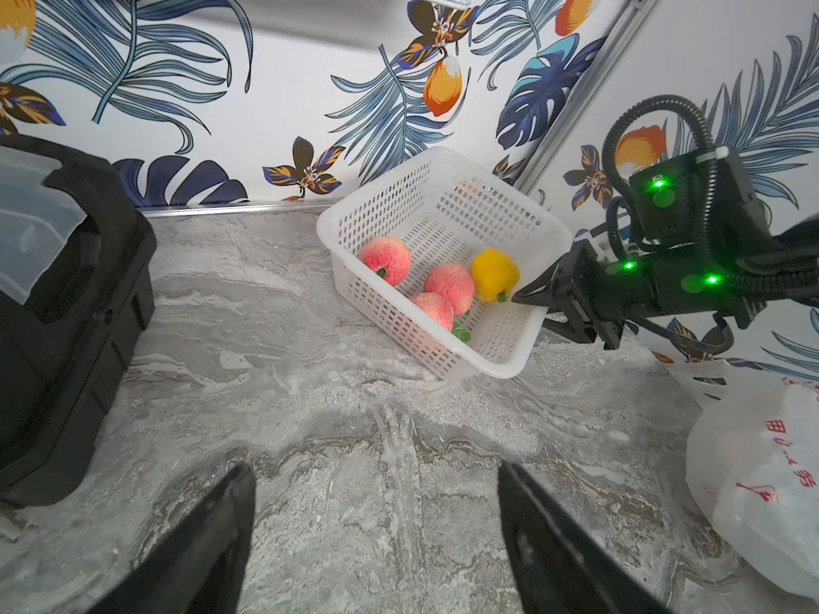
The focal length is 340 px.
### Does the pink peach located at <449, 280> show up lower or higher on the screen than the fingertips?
higher

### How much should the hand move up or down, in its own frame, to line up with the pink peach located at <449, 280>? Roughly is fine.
down: 12 cm

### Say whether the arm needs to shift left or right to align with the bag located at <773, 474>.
right

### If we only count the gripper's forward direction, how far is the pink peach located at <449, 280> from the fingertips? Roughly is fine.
38 cm

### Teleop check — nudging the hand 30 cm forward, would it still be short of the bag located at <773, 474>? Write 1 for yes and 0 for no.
0

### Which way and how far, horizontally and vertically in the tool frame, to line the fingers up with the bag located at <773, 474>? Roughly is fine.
right: 37 cm; down: 20 cm

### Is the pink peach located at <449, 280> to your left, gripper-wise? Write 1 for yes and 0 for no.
0

